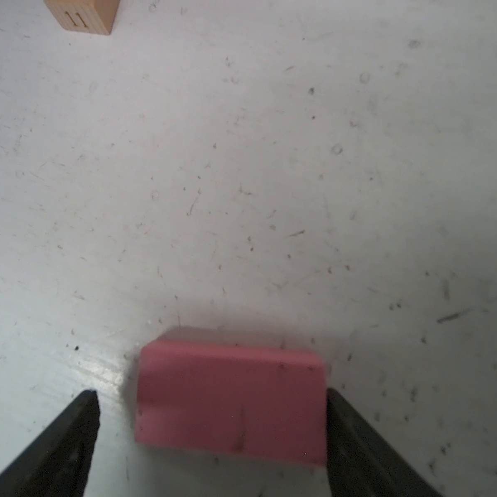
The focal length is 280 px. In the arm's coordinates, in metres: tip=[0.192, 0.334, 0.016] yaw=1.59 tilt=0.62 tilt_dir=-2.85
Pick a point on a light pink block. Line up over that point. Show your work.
Light pink block: at (232, 404)
Where the gripper would land: (208, 404)
Error right in the image ~ 0.008 m
Error up in the image ~ 0.003 m
Image right, in the arm's axes = (cos(yaw), sin(yaw)) = (cos(1.59), sin(1.59)) = (-0.019, 1.000)
Image up, in the arm's axes = (-sin(yaw), cos(yaw)) = (-1.000, -0.019)
Move = error right * image right + error up * image up = 0.008 * (-0.019, 1.000) + 0.003 * (-1.000, -0.019) = (-0.003, 0.008) m
Goal = tip + move = (0.192, 0.334) + (-0.003, 0.008) = (0.189, 0.342) m
Length of the move = sqrt((-0.003)**2 + 0.008**2) = 0.009 m
Already lined up (within 0.02 m)? 0.009 < 0.02, so yes
